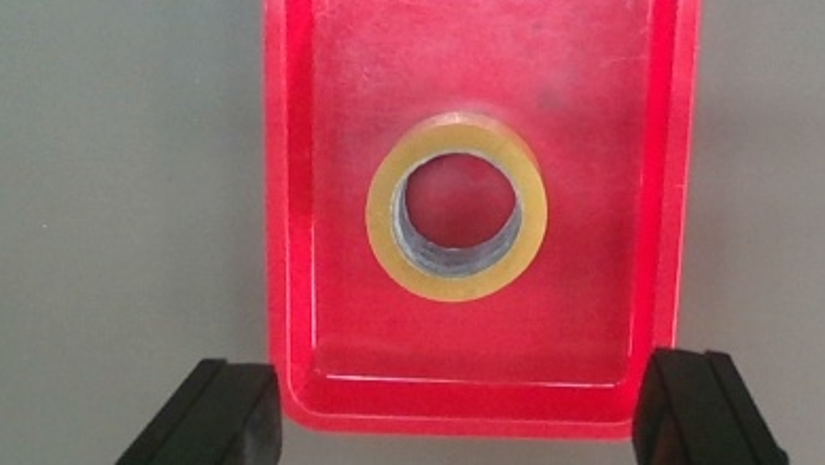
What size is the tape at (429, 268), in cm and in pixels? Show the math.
Real size ≈ 11.6 cm
Edge pixels: (457, 113), (457, 300)
Apparent size = 300 - 113 = 187 px
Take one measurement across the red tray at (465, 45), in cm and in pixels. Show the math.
Real size ≈ 26.4 cm
Edge pixels: (266, 172), (683, 185)
Apparent size = sqrt((683 - 266)^2 + (185 - 172)^2) = 417 px
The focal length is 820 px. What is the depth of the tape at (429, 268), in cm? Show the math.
Depth = focal length * real size / apparent size = 820 * 11.6 / 187 = 50.9 cm
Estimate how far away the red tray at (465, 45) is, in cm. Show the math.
Depth = focal length * real size / apparent size = 820 * 26.4 / 417 = 51.9 cm
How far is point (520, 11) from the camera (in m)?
0.527
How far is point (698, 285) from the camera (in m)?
0.559
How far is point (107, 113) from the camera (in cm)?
53.7
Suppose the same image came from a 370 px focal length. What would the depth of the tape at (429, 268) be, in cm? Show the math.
Depth = focal length * real size / apparent size = 370 * 11.6 / 187 = 23.0 cm
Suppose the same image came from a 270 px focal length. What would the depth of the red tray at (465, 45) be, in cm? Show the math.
Depth = focal length * real size / apparent size = 270 * 26.4 / 417 = 17.1 cm
